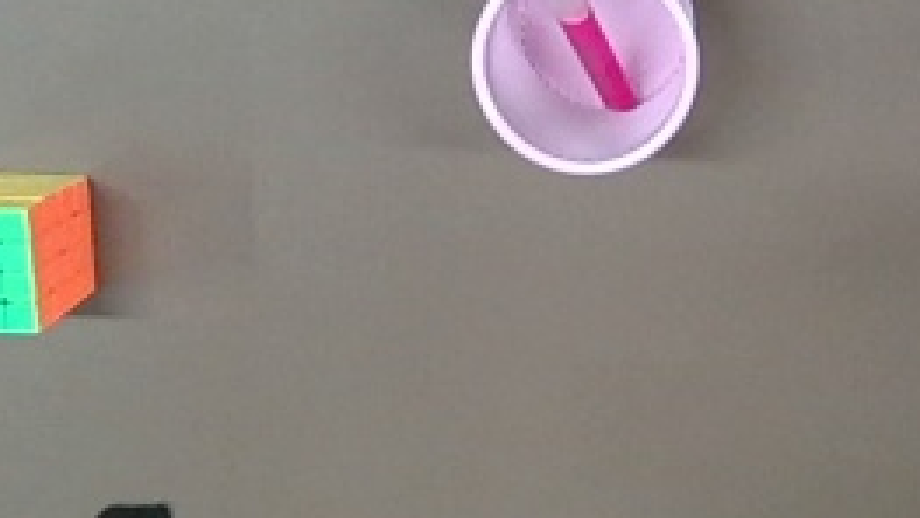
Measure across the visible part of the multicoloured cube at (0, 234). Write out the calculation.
Actual size ≈ 7.4 cm
Edge pixels: (0, 173), (0, 330)
Size in pixels = 330 - 173 = 157 px
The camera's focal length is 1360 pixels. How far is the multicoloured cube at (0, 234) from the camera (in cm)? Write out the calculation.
Depth = focal length * actual size / size in pixels = 1360 * 7.4 / 157 = 64.1 cm
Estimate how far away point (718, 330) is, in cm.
65.5
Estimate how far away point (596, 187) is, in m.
0.644
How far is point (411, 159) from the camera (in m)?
0.646
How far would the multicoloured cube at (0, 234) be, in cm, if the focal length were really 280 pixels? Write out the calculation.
Depth = focal length * actual size / size in pixels = 280 * 7.4 / 157 = 13.2 cm
